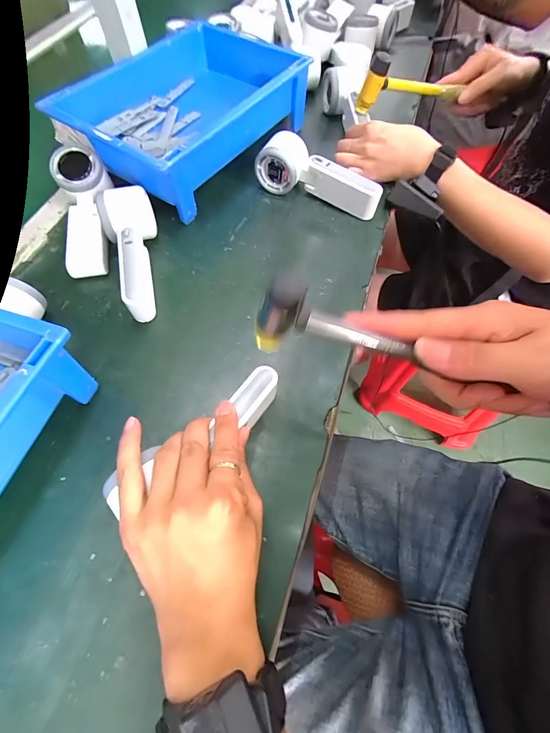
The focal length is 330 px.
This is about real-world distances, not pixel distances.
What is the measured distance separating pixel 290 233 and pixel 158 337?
0.698 feet

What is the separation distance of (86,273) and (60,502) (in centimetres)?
25.2

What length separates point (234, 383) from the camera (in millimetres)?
333

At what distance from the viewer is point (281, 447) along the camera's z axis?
0.306 m

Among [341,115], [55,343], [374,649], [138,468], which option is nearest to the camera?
[138,468]

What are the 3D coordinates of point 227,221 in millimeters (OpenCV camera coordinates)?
(-62, -190, 437)

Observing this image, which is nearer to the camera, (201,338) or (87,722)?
(87,722)

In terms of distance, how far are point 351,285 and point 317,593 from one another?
65.3 centimetres

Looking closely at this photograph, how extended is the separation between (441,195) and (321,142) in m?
0.271

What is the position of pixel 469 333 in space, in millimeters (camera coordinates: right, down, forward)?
(117, -20, 201)

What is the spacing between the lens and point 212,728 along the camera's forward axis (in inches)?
5.48

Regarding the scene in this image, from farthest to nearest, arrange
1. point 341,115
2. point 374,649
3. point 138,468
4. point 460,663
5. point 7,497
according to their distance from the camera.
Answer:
point 341,115 → point 374,649 → point 460,663 → point 7,497 → point 138,468

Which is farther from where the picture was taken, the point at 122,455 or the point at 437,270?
the point at 437,270

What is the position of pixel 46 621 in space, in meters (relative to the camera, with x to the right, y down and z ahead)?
(-0.171, 0.190, 0.249)

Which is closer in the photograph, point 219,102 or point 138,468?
point 138,468

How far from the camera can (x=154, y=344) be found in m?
0.356

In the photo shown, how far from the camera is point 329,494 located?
1.552ft

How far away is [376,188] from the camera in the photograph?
0.402 metres

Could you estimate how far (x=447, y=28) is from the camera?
3.097 feet

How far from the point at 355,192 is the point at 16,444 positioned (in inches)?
17.35

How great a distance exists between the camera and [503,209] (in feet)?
1.338

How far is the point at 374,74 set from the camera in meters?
0.435

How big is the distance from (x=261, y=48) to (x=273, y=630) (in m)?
0.720
